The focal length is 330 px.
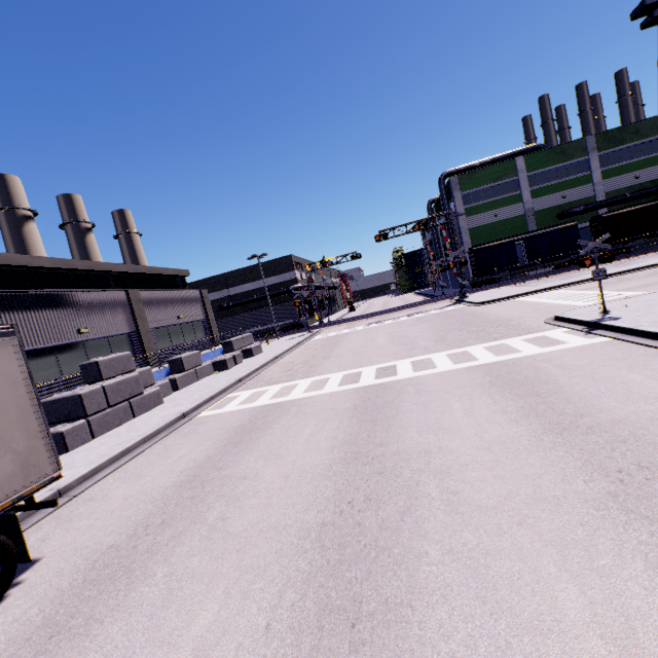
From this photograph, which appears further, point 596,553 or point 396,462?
point 396,462

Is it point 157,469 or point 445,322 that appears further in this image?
point 445,322

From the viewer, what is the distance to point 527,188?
137 feet

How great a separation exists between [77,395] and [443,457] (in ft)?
41.9

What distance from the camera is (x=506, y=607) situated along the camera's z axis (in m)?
3.06

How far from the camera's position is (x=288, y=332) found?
147ft

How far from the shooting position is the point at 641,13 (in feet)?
36.6

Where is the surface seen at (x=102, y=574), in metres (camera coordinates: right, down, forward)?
(-3.38, 3.65, 4.90)

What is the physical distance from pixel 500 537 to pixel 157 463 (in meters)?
8.42

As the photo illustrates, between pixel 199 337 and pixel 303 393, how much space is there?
17.1 meters

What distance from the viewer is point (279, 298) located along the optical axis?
49.4 metres

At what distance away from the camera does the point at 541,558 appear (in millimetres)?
3451

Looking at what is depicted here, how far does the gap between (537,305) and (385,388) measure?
557 inches

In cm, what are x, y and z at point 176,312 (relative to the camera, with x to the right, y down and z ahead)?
(-1124, -125, 2422)

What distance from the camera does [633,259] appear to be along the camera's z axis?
32.2m

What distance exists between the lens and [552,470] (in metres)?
4.78

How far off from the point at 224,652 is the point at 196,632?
1.62ft

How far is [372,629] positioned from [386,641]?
17cm

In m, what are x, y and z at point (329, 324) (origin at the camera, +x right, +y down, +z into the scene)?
(0.06, -0.58, 41.50)

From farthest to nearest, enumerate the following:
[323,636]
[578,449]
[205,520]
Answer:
[205,520] > [578,449] > [323,636]

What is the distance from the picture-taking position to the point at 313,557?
13.9 ft

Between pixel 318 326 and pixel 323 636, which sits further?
pixel 318 326

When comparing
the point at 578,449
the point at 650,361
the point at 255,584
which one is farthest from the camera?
the point at 650,361
